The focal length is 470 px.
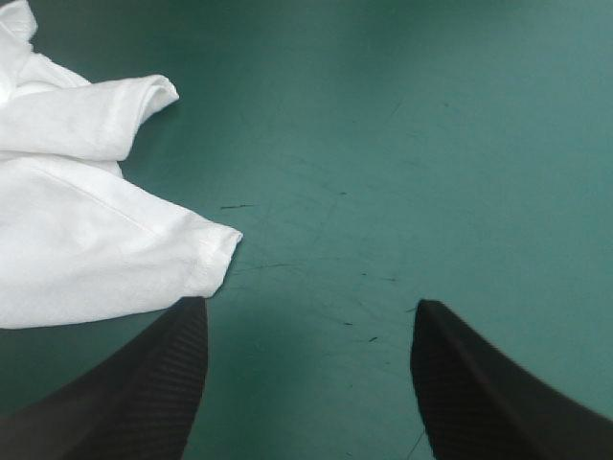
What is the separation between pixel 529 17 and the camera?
0.390 meters

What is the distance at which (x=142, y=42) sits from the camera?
13.39 inches

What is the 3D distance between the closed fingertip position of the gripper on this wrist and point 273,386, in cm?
18.9

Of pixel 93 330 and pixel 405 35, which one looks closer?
pixel 93 330

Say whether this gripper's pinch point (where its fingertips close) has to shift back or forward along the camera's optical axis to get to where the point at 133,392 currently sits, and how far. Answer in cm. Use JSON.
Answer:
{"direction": "back", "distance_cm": 4.6}

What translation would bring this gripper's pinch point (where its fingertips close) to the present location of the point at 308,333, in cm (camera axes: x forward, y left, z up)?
(18.1, -0.1, -4.9)

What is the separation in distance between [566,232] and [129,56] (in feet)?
1.102

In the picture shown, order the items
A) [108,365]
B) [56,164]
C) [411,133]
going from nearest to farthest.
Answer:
[108,365] → [56,164] → [411,133]

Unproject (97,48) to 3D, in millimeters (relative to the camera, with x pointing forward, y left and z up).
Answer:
(334, 146, 112)

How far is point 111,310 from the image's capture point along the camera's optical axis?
0.279 meters

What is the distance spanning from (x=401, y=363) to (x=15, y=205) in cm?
24.9

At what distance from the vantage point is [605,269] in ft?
1.116

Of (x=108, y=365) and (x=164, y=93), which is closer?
(x=108, y=365)

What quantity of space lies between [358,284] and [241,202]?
0.095 m

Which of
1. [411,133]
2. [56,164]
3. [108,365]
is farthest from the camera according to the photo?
[411,133]

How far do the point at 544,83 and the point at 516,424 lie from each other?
368 mm

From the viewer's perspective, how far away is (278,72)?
34.8cm

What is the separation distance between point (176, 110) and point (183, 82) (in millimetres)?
22

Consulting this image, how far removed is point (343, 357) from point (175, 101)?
0.680 ft

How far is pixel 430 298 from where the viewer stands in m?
0.319

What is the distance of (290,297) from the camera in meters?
0.307

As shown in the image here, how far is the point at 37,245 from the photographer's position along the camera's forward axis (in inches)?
10.67

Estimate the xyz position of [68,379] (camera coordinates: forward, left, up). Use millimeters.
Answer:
(282, 140, -101)

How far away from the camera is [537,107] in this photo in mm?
369

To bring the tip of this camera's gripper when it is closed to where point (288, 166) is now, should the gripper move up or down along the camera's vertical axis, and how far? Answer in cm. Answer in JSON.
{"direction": "up", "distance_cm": 6.1}

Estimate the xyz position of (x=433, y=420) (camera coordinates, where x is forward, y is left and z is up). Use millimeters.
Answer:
(106, -28, -47)
